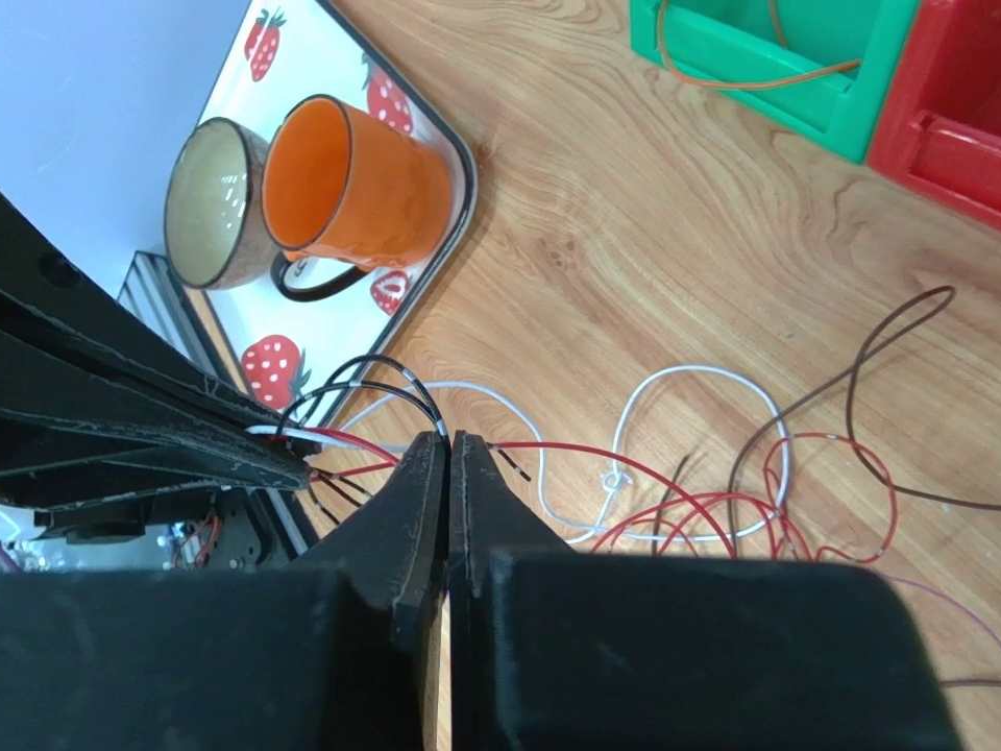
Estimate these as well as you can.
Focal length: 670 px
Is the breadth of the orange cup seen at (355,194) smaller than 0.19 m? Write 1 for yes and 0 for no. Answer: 1
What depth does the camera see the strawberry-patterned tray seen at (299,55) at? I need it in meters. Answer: The strawberry-patterned tray seen at (299,55) sits about 0.550 m away.
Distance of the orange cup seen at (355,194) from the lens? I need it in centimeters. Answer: 36.1 cm, roughly.
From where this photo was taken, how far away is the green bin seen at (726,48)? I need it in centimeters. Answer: I'd estimate 26.4 cm.
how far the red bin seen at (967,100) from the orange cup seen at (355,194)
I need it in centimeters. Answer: ~26.3 cm
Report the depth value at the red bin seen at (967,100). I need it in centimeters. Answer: That's 22.9 cm.
